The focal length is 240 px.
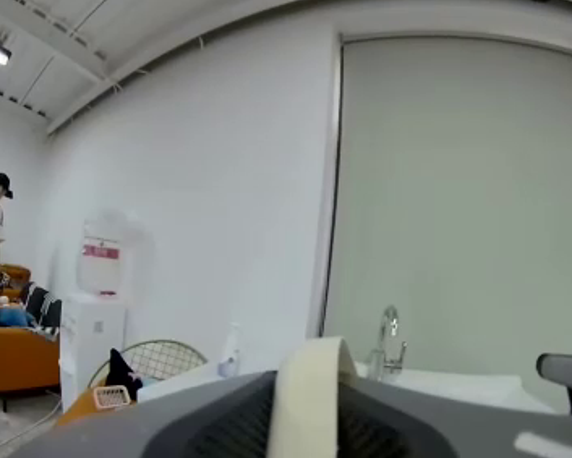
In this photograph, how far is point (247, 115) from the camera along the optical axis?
121.1 centimetres

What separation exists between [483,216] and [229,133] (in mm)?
1234

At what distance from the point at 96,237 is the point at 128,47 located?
1.82 meters

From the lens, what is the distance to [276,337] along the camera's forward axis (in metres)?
0.86

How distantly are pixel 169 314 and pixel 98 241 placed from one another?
1.824ft

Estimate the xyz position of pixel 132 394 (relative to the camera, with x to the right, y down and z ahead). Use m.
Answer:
(-0.567, 0.594, 0.681)

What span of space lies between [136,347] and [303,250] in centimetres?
91.2

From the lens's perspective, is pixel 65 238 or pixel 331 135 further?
pixel 65 238

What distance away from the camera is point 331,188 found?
1.05m

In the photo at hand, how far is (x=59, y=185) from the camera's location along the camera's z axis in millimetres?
2089

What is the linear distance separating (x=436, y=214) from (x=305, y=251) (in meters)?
0.56

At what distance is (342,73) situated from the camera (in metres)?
1.25

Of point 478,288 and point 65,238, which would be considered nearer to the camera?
point 478,288

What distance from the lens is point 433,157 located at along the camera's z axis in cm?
96.9

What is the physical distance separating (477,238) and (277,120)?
3.309 feet

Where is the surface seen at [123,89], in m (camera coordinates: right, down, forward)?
(-1.555, -1.392, 1.973)

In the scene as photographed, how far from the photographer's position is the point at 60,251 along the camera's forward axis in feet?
5.61

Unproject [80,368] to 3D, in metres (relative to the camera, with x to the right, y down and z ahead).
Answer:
(-1.026, 0.668, 0.870)

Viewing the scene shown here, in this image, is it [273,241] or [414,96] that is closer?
[273,241]

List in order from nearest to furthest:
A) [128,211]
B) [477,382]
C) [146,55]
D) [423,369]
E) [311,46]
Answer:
[477,382]
[423,369]
[311,46]
[128,211]
[146,55]

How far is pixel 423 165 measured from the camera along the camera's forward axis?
976 mm

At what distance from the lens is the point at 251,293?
0.94 metres

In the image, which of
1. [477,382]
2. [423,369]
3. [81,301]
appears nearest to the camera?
[477,382]
